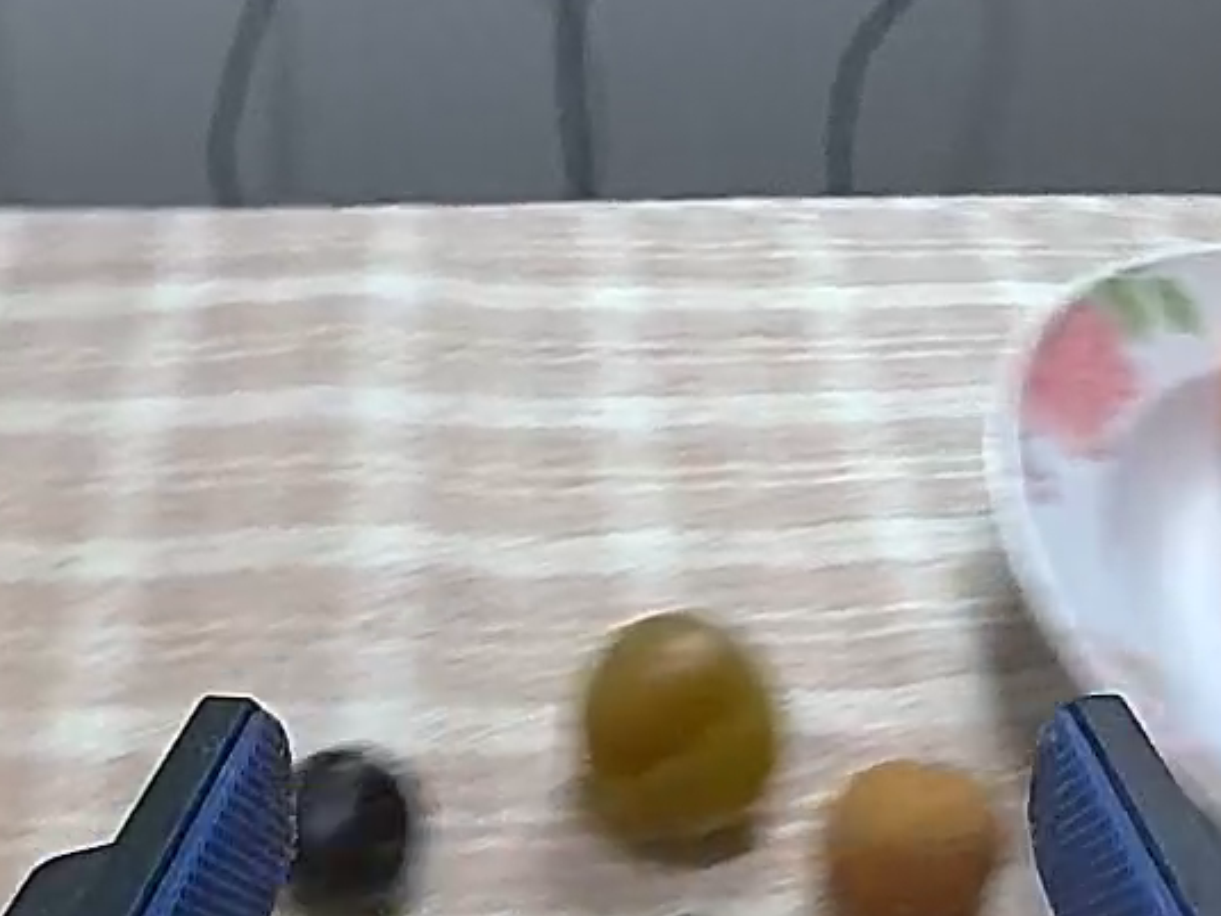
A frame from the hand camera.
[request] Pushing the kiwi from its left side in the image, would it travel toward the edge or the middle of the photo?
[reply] The edge
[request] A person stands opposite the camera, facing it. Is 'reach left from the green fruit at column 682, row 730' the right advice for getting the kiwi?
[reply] Yes
